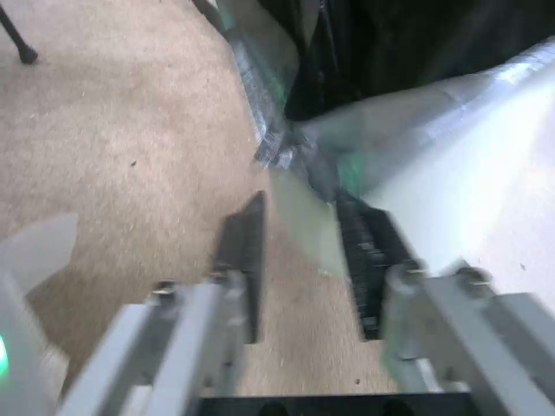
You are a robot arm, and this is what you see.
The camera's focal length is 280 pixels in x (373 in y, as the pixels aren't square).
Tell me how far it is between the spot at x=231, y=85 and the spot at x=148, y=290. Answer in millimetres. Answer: Approx. 549mm.
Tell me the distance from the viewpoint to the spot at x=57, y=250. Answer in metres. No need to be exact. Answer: Approx. 0.39m.
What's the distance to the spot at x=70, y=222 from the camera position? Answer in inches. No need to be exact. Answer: Approx. 17in.
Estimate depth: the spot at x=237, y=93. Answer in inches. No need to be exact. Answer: Approx. 31in.
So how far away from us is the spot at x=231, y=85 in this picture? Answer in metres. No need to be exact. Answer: Approx. 0.81m.
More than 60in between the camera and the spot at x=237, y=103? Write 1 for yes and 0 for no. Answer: 0
